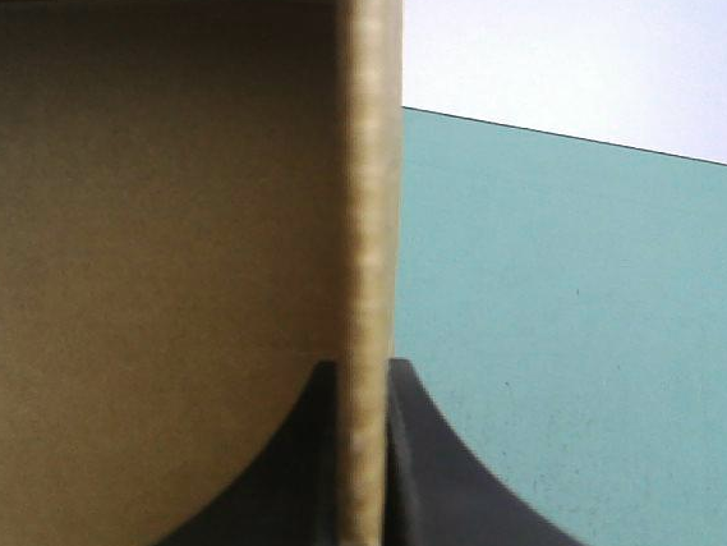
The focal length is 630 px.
1. Calculate the distance from the spot at <567, 257> to the spot at <406, 132>. Use centimetres. Round it.
Around 16 centimeters
2. Out of the spot at <432, 478> and the spot at <584, 279>, which is closer in?
The spot at <432, 478>
3. Compare the depth of the spot at <415, 508> and the spot at <567, 257>; which is closer to the camera?
The spot at <415, 508>
4. Report the point-to-point distance between the spot at <704, 495> and the spot at <415, 508>. Use centimetres. Round it.
Around 38 centimeters
5. the depth at the spot at <704, 495> (centimetres)? Round it.
Around 39 centimeters
6. Find the depth of the spot at <254, 538>. Use centimetres. Round it.
Around 7 centimeters
